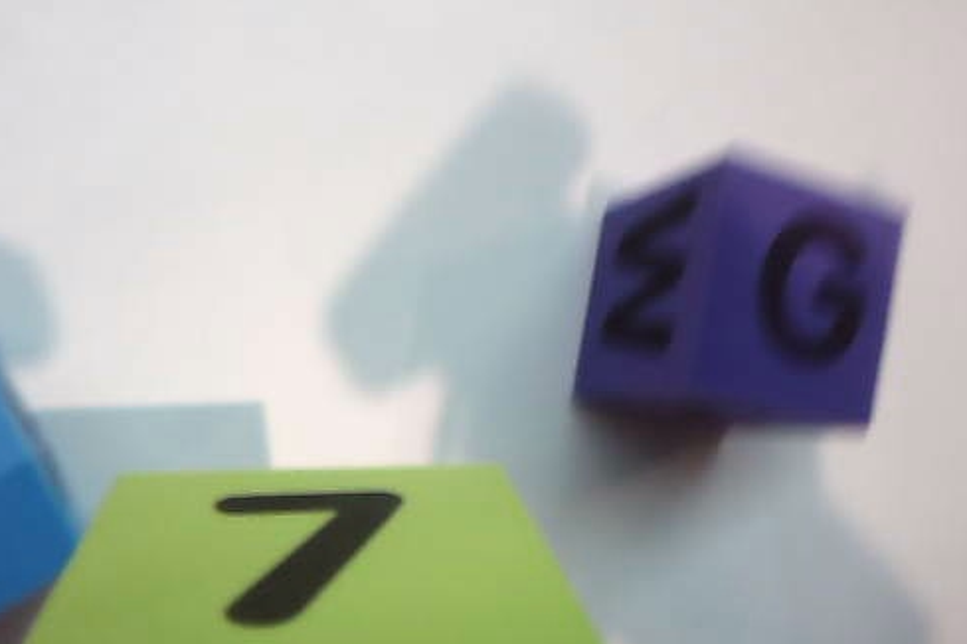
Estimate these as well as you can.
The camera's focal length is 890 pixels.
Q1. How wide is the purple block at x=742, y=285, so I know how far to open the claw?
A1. About 6.9 centimetres.

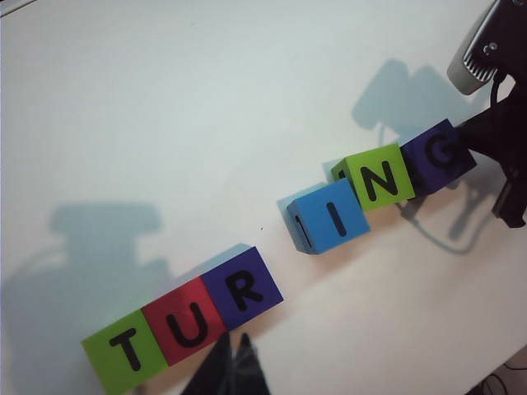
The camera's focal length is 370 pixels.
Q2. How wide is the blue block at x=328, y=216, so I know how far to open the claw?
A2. About 6.0 centimetres.

